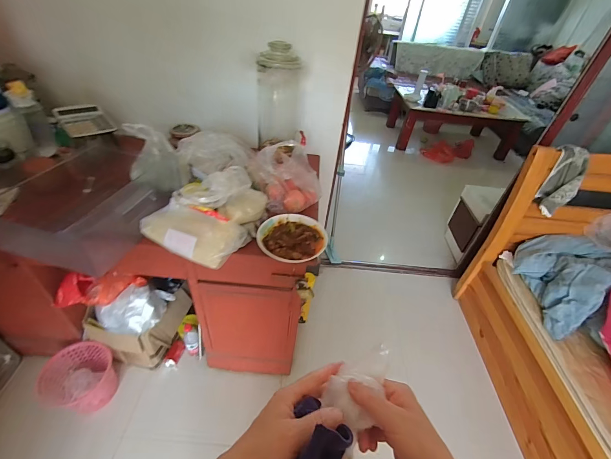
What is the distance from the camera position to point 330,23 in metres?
1.17

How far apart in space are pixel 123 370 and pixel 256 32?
1644 millimetres

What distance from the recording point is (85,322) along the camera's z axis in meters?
1.21

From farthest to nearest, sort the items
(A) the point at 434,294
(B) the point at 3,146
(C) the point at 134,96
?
(A) the point at 434,294 > (C) the point at 134,96 > (B) the point at 3,146

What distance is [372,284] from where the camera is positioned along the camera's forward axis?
6.411ft

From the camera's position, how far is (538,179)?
1.43m

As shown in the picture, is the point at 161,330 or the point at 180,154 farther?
the point at 161,330

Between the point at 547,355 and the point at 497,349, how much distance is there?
290 millimetres

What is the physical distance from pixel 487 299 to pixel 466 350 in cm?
31.1

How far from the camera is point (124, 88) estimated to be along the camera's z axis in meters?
1.54

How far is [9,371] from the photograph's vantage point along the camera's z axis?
1299mm

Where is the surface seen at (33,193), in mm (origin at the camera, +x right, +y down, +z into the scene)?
(-878, -117, 951)

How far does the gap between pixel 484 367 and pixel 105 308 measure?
1841 mm

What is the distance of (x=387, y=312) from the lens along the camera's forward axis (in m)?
1.86

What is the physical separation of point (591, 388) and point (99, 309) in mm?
1950

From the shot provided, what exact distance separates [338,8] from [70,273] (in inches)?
55.27

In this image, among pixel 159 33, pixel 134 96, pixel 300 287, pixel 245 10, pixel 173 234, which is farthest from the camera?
pixel 134 96

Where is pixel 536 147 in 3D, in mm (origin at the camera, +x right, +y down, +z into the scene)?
(1070, -380, 1369)

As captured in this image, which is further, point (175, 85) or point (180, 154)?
point (175, 85)

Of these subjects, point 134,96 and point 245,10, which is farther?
point 134,96

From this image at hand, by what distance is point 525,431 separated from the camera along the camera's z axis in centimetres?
133.3

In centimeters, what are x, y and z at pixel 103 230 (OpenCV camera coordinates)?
(-48.8, 0.1, 71.2)

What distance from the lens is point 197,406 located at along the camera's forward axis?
1.31 m
